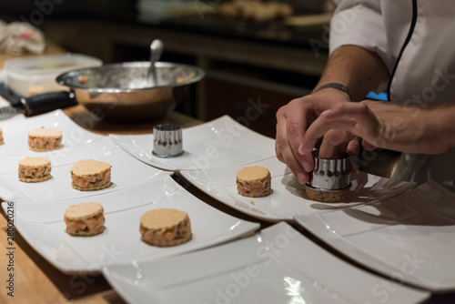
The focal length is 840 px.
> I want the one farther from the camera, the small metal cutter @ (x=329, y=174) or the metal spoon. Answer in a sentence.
The metal spoon is more distant.
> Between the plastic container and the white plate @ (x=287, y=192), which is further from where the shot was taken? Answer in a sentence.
The plastic container, it's more distant.
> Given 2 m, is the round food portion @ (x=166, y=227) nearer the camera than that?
yes
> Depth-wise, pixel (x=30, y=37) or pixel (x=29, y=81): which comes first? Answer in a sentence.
Pixel (x=29, y=81) is in front.
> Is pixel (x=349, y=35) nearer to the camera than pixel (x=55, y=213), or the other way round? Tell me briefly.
Pixel (x=55, y=213), by the look of it.
